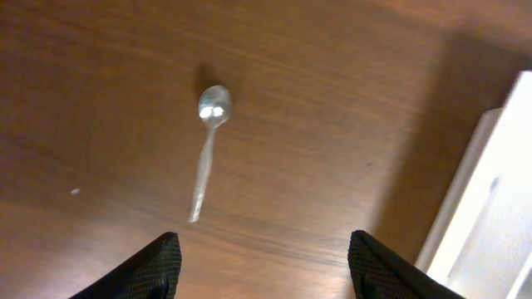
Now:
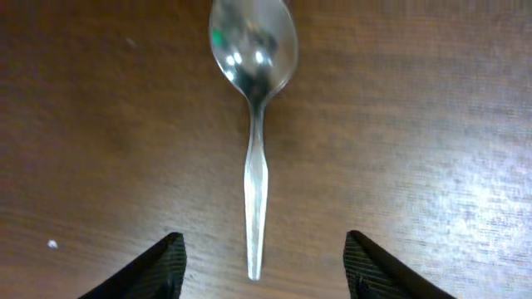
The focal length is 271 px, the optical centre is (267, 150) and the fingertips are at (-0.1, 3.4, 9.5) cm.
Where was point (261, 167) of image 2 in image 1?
[208, 159]
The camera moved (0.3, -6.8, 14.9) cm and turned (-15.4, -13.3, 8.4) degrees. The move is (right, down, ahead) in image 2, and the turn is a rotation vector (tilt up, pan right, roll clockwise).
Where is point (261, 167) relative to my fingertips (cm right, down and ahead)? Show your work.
Same point in image 1: (208, 159)
Lens distortion: small
Without the rotation = (208, 159) rotated by (15.4, 13.3, -8.4) degrees = (268, 90)
Parallax in y = 90 - 167 = -77 px
Pixels from centre = 90 - 150 = -60 px
Depth = (focal length * move down - pixels from centre * move ahead) / parallax = (271 * (-6.8) - (-60) * 14.9) / (-77) = (-1842.8 - (-894)) / (-77) = -948.8 / (-77) = 12.3 cm
Right of the camera = (x - centre x) * depth / focal length = (261 - 267) * 12.3 / 271 = -0.3 cm
Down from the camera = (y - centre y) * depth / focal length = (167 - 150) * 12.3 / 271 = 0.8 cm
From the fingertips = (right, down, depth) - fingertips = (-0.3, 0.8, 12.3) - (-0.1, 3.4, 9.5) = (-0.2, -2.6, 2.8) cm
Between the fingers? no
